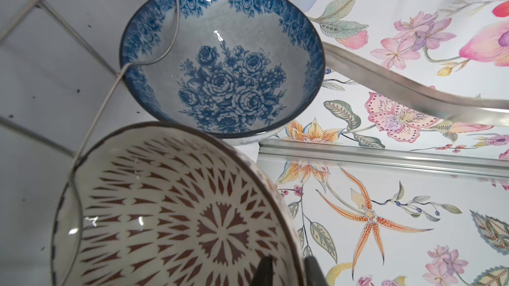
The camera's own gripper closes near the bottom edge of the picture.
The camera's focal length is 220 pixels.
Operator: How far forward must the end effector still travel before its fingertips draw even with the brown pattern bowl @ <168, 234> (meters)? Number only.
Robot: 0.028
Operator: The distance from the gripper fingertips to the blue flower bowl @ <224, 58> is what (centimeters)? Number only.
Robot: 15.0
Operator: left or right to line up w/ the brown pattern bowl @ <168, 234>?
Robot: left
